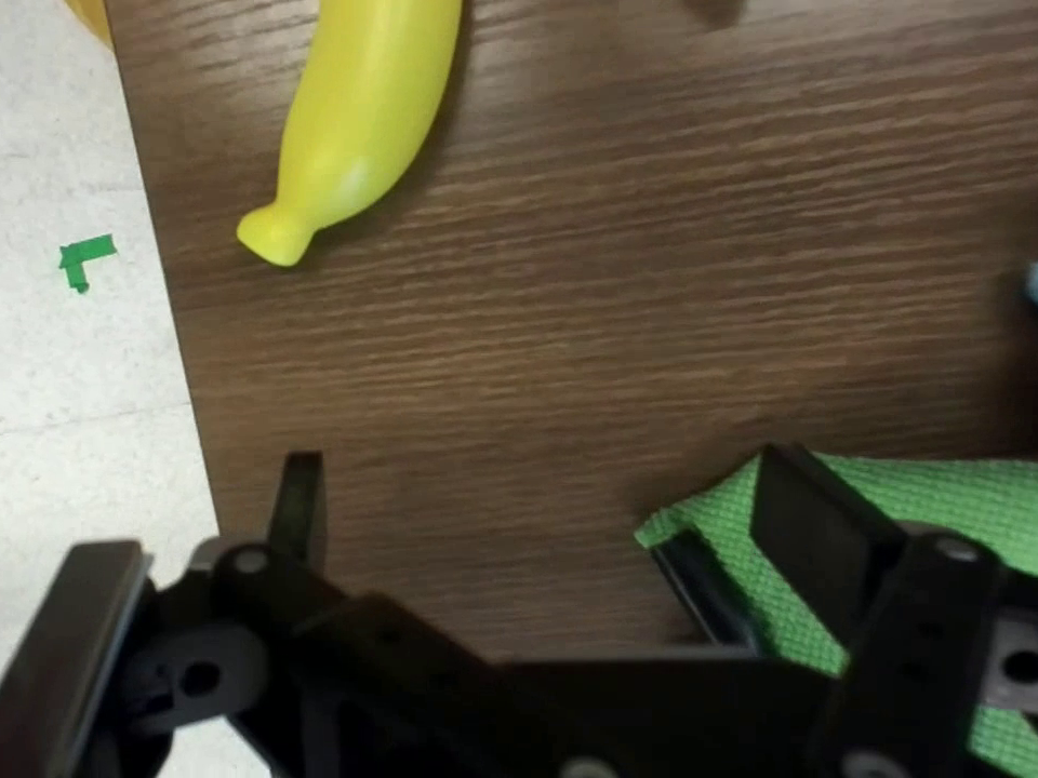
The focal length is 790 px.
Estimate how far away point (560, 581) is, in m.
0.21
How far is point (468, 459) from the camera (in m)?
0.21
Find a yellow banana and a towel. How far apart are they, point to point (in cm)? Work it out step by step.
Yellow banana: pixel (368, 108), depth ≈ 17.4 cm
Towel: pixel (993, 502), depth ≈ 16.6 cm
Offset in the image plane ≈ 15.6 cm
Depth offset = 17.4 - 16.6 = 0.8 cm
Distance = √(offset in the image plane² + depth offset²) = √(15.6² + 0.8²) = 15.6 cm
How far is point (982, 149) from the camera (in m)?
0.17
